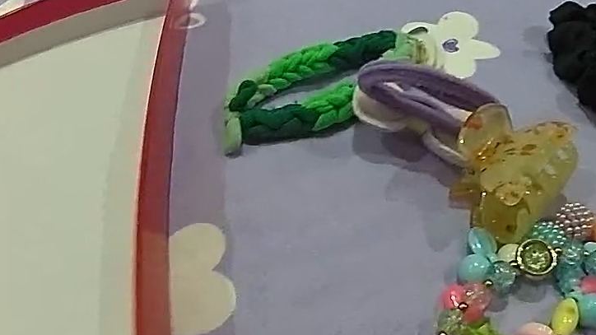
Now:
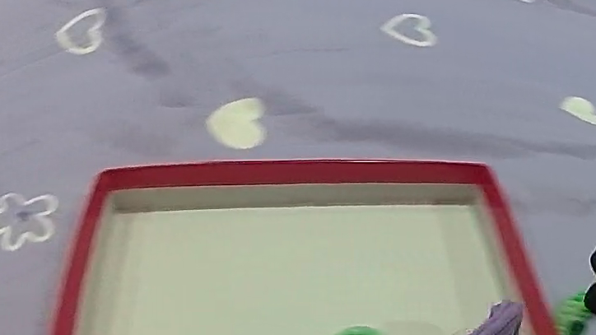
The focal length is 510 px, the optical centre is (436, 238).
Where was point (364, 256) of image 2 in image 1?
[58, 86]
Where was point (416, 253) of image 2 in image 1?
[108, 68]
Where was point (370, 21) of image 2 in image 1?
out of view
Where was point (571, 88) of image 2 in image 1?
out of view
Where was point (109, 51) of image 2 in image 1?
out of view
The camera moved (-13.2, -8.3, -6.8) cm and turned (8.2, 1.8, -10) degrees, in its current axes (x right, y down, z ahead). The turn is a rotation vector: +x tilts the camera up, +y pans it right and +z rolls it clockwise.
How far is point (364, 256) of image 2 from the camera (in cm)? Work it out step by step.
Same point in image 1: (58, 86)
Lens distortion: too large to triangulate
Estimated depth ≈ 25.4 cm
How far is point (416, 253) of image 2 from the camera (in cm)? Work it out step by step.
Same point in image 1: (108, 68)
Lens distortion: too large to triangulate
Estimated depth ≈ 26.3 cm
